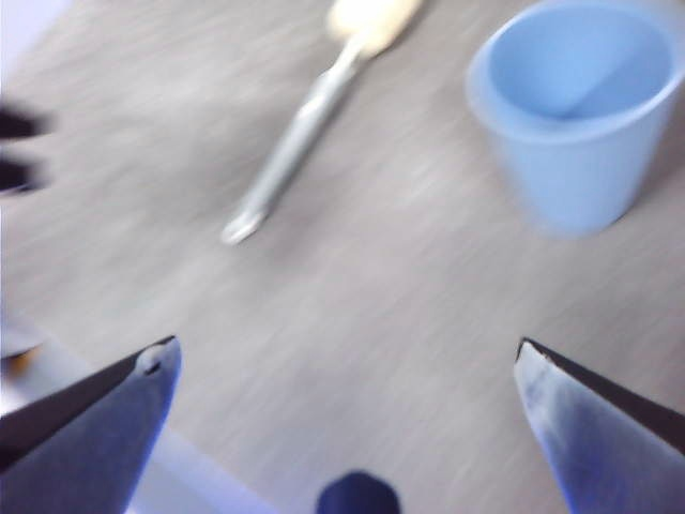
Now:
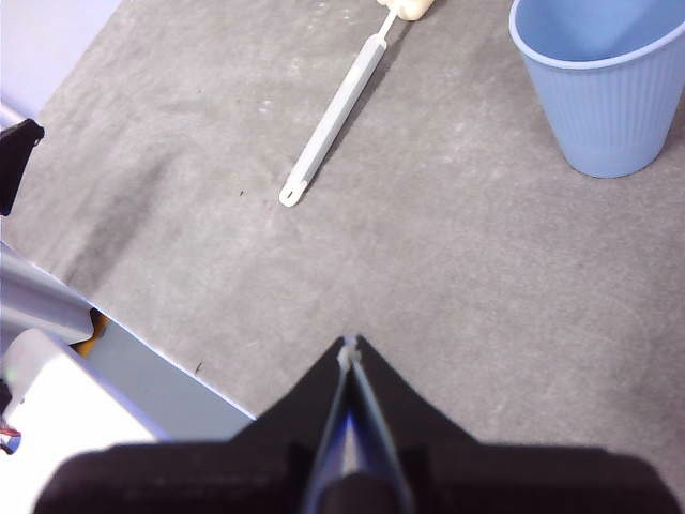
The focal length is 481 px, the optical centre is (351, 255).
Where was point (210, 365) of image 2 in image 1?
hidden
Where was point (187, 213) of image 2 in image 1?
[124, 241]
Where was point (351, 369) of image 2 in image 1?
on the gripper
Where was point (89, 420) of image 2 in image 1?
hidden
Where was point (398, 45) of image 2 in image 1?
[360, 78]
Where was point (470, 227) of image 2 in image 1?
[428, 279]
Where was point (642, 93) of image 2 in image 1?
[611, 163]
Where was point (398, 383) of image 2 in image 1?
on the gripper
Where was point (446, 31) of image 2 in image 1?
[409, 68]
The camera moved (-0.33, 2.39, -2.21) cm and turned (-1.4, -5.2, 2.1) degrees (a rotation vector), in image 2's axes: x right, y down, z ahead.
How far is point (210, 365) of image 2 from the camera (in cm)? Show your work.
Match in image 1: hidden, so can't triangulate
Depth ≈ 36.3 cm
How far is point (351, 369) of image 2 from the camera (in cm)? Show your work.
Match in image 1: it moves with the camera, so can't triangulate
Depth ≈ 11.0 cm
